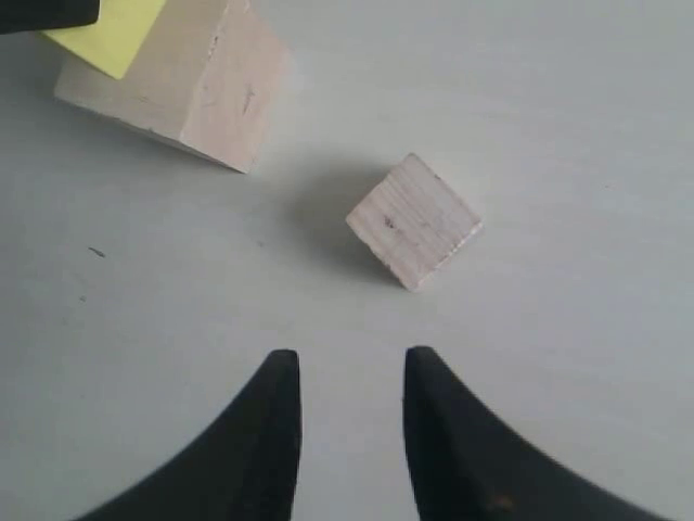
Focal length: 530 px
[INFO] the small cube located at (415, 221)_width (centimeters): 5
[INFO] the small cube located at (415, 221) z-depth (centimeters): 26
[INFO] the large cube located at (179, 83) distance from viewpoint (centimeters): 26
